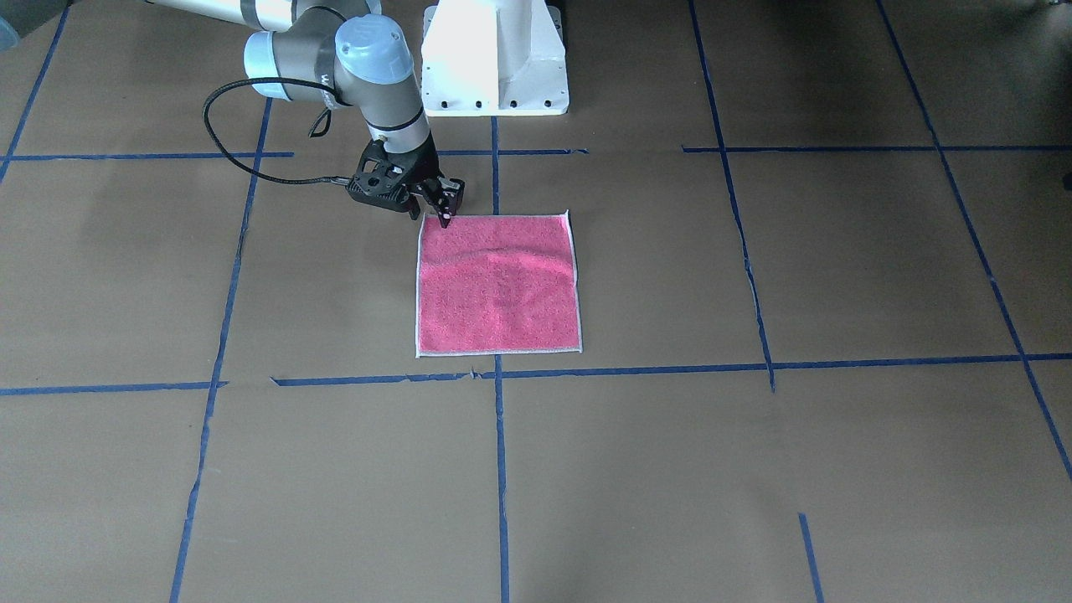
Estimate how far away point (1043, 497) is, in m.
0.795
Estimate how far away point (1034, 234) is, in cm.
97.1
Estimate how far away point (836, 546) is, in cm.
75.6
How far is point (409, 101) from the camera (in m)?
0.686
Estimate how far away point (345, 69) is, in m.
0.646
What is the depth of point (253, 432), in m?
0.783
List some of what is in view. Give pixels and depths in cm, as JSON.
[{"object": "pink and grey towel", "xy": [487, 284], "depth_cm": 88.7}]
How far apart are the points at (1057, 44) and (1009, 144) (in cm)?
31.1
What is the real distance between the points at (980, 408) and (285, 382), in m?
1.004
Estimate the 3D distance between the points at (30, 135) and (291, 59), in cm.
64.4
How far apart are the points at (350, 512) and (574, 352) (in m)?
0.372
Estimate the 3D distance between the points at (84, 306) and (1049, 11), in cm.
186.5
